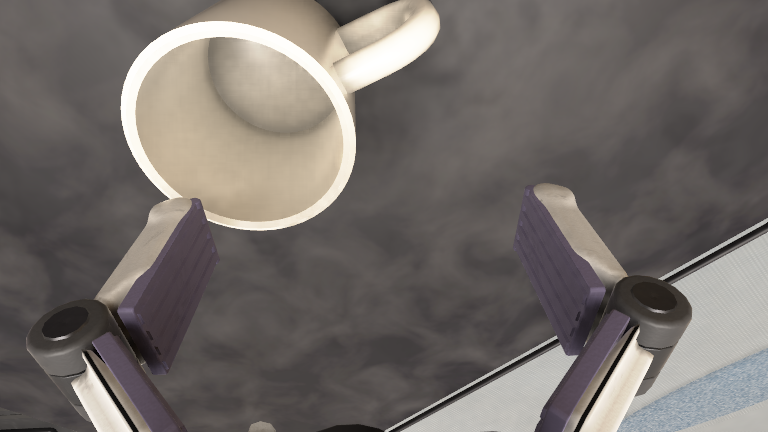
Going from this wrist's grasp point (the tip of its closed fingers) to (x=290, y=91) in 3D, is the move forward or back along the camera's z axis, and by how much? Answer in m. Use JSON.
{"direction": "forward", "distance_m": 0.062}

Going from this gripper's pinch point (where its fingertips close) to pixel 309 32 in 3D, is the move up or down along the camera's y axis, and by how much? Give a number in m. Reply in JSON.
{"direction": "up", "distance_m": 0.061}

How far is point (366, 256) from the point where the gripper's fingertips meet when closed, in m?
0.135

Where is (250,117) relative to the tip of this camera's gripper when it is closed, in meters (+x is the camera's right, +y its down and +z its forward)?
(-0.058, -0.049, 0.069)

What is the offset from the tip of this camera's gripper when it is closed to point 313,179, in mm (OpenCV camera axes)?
(-22, -16, 32)

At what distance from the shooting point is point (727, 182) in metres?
0.245

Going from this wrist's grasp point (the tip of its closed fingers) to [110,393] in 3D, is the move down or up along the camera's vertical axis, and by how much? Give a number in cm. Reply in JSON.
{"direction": "down", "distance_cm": 3.0}

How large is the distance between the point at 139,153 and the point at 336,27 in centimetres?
9.0

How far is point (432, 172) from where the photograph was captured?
23.4 cm

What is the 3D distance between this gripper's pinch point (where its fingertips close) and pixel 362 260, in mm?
137

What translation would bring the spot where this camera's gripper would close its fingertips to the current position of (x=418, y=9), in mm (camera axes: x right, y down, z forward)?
(17, -68, 2)

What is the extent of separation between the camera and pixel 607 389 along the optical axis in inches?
3.11

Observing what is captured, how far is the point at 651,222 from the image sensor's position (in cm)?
26.1

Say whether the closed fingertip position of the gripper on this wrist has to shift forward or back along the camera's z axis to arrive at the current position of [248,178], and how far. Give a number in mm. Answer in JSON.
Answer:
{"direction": "forward", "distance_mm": 40}

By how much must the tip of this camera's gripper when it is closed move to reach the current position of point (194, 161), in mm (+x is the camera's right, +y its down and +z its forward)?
(-66, -22, 27)

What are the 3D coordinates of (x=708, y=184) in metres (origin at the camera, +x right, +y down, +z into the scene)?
(0.185, -0.018, 0.245)

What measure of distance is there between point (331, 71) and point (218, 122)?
8.2 cm

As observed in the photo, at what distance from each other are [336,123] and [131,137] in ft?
0.260

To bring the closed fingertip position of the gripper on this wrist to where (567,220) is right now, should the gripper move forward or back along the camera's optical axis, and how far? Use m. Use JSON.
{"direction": "back", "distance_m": 0.023}

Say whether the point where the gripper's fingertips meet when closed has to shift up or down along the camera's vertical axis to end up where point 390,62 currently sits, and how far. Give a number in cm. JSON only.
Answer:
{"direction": "up", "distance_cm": 4.9}
